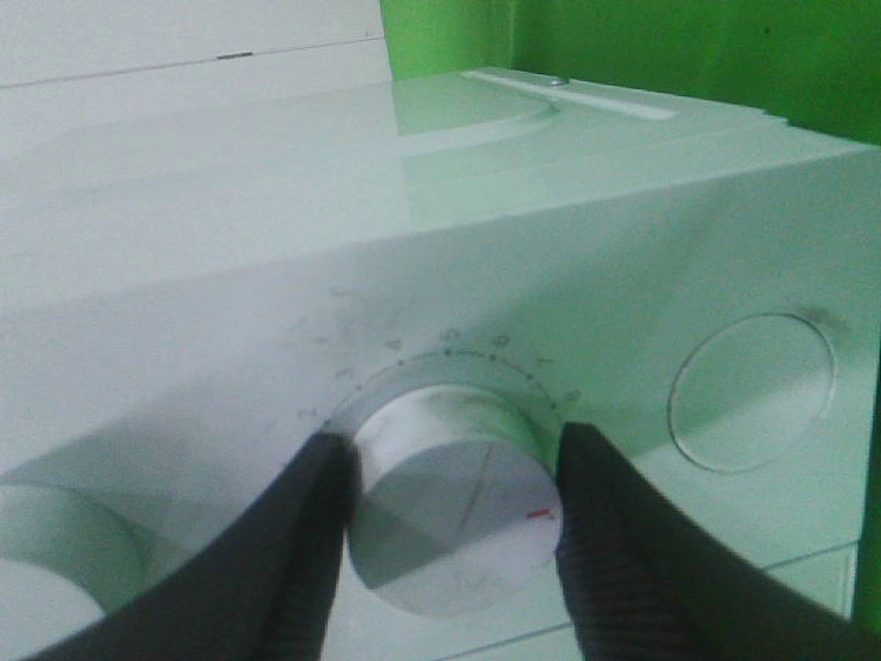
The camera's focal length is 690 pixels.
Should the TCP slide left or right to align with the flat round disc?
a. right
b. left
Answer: a.
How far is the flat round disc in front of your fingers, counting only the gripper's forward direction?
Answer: 0.6 inches
